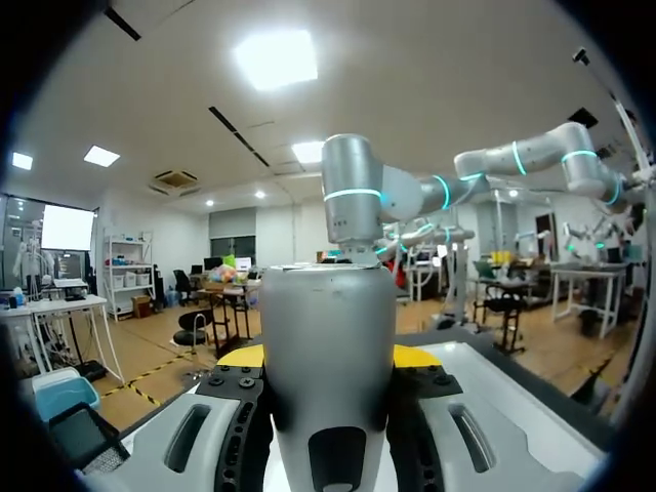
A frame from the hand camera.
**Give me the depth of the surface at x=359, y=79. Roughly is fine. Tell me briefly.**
Roughly 5 feet from the viewpoint.

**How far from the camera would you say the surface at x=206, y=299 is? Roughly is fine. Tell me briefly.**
Approximately 15 feet.

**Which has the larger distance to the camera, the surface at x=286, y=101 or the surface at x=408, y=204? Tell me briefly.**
It would be the surface at x=286, y=101.

